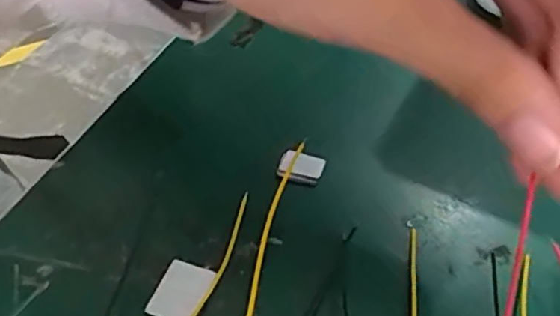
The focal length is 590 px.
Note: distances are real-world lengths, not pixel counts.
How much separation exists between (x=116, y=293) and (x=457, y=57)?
0.12 m

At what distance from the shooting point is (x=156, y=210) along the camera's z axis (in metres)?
0.20

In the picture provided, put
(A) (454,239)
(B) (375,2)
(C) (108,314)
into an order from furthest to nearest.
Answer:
(A) (454,239)
(C) (108,314)
(B) (375,2)

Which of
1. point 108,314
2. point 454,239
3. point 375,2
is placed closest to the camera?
point 375,2

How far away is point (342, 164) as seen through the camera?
21.9 cm

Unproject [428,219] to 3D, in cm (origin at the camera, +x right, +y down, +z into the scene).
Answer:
(5.2, 2.2, 20.7)

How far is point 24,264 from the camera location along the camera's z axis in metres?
0.19

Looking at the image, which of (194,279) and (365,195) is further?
(365,195)

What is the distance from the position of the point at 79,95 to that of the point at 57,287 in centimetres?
120.3

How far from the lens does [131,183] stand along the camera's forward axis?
21.4 centimetres

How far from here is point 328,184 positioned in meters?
0.21

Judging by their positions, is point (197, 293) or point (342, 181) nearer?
point (197, 293)

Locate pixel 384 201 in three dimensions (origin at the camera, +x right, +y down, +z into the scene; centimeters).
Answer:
(3.8, 1.6, 21.2)

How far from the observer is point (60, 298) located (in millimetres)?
181

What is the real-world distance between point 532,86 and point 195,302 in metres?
0.11

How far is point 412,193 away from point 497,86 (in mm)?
82

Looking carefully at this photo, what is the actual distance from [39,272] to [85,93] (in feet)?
3.94

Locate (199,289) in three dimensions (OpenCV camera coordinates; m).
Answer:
(-0.025, 0.040, 0.182)

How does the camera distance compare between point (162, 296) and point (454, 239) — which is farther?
point (454, 239)

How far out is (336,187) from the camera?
0.21m

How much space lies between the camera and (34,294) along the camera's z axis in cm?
18.2

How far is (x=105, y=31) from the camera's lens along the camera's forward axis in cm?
136.7
